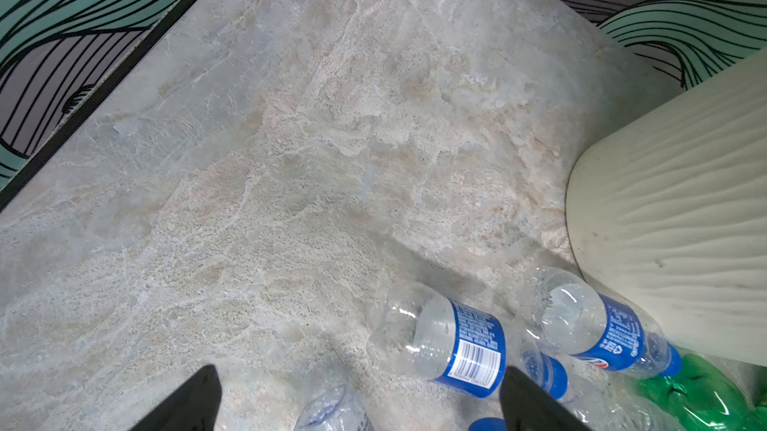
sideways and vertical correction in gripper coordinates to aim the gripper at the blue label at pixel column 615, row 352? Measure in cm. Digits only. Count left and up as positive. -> -20, -11
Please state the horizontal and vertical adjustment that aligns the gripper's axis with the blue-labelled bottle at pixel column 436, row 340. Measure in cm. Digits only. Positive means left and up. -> -5, -7
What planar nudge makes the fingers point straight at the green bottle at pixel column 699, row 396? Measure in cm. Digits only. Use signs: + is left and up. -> -29, -15
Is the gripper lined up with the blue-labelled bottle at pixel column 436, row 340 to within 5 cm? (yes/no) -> No
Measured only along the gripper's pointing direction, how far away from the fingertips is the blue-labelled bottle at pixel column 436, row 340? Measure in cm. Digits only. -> 8
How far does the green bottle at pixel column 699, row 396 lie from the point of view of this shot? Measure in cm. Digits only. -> 24
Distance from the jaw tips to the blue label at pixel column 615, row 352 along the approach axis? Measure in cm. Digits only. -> 9
